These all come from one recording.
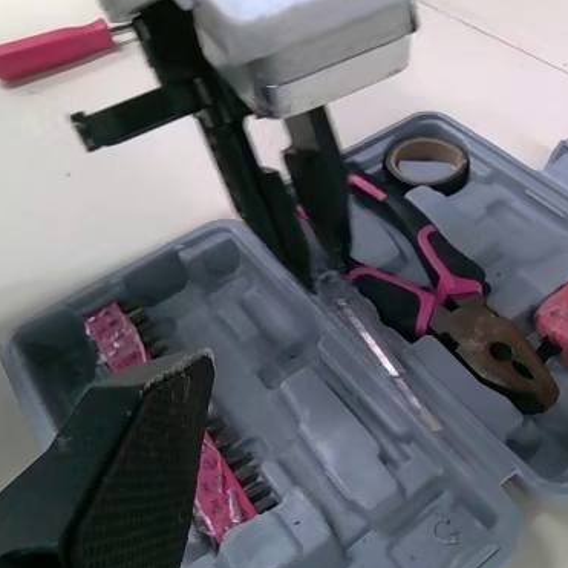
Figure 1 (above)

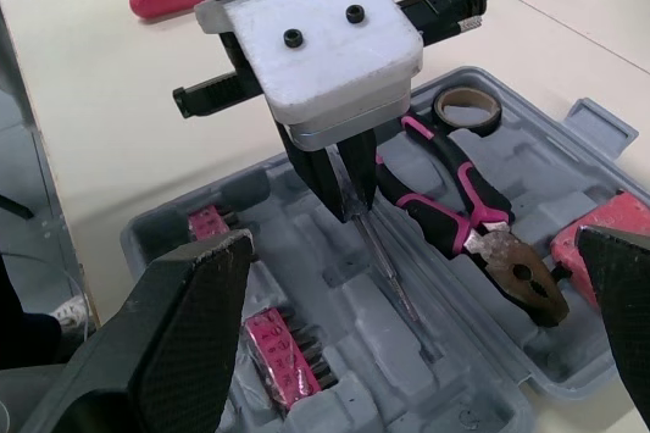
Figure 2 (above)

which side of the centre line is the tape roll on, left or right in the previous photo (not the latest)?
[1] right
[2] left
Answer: [1]
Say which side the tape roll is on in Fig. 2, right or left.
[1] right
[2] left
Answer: [1]
